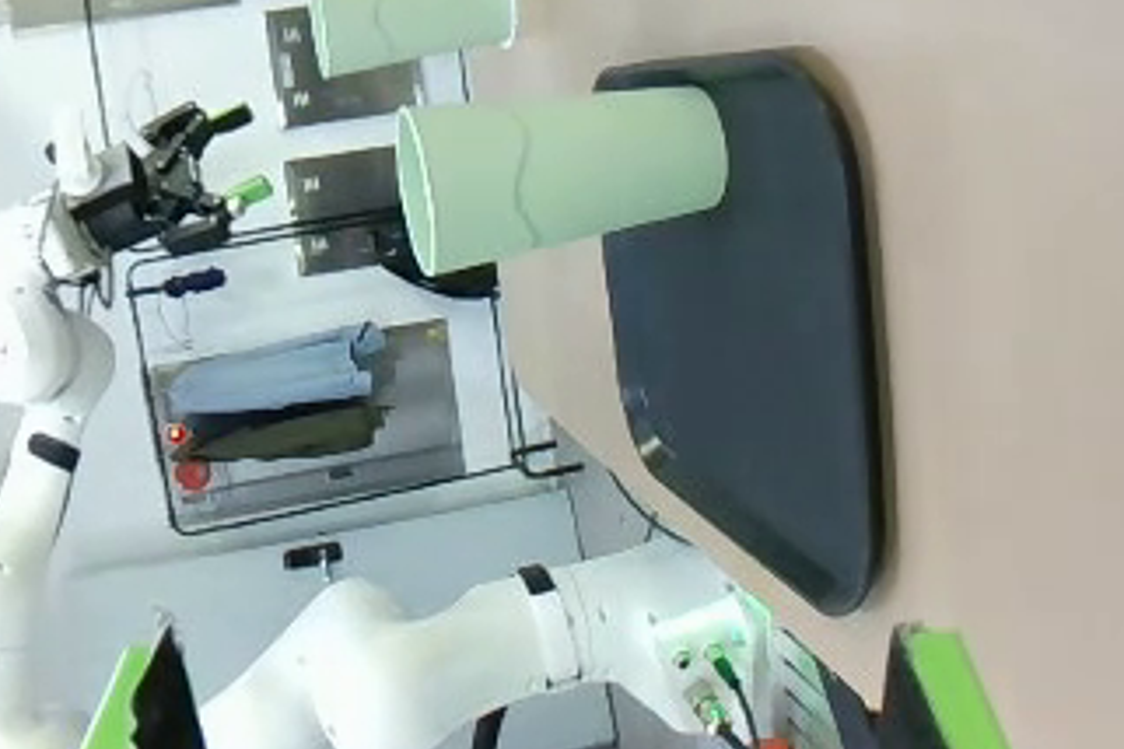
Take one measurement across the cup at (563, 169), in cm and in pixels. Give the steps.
True span ~ 7.0 cm
Opposite edges: (552, 103), (575, 241)
Span in the image = sqrt((575 - 552)**2 + (241 - 103)**2) = 140 px
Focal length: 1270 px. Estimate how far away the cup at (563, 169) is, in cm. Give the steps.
Depth = focal length * true span / span in the image = 1270 * 7.0 / 140 = 63.5 cm
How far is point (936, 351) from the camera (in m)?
0.48
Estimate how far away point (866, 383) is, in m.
0.53
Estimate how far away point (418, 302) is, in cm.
449.5
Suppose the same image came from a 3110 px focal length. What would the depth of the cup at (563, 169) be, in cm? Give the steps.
Depth = focal length * true span / span in the image = 3110 * 7.0 / 140 = 155.5 cm
